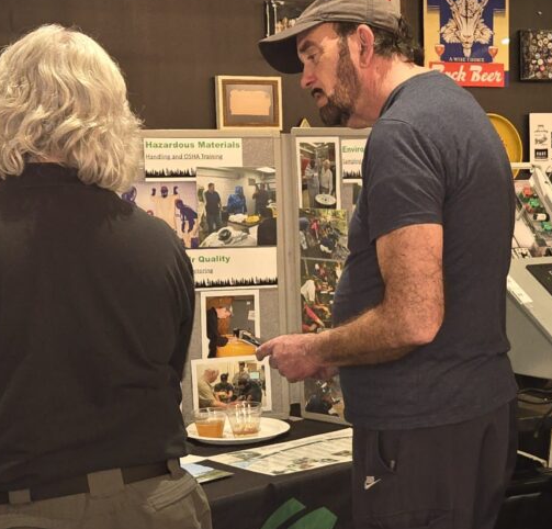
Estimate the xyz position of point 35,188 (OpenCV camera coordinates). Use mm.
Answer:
(-325, -103, 1456)

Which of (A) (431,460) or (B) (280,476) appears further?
(B) (280,476)

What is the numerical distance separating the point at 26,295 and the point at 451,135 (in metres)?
0.83

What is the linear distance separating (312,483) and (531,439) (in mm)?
1589

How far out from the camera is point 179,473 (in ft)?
5.15

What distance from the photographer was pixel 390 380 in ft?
6.29

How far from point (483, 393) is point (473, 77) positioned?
3.66m

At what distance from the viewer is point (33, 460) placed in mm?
1419

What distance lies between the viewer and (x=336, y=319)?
206 cm

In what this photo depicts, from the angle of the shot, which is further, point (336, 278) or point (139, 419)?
point (336, 278)

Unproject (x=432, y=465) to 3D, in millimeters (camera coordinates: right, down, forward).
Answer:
(283, 363, 1893)

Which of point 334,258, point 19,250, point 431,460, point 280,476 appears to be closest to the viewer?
point 19,250

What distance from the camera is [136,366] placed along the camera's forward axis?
1.48 meters

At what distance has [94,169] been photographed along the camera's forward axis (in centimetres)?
147

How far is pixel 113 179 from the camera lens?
1497 millimetres

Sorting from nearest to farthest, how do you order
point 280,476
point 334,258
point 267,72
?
point 280,476
point 334,258
point 267,72

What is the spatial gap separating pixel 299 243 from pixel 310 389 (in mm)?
393

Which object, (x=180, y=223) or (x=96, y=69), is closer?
(x=96, y=69)

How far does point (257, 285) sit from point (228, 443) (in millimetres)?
430

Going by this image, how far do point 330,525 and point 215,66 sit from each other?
2.78 meters

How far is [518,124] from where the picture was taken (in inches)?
216

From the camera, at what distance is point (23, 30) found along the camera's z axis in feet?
14.2

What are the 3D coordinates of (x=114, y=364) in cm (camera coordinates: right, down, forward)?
(-22, 14, 145)
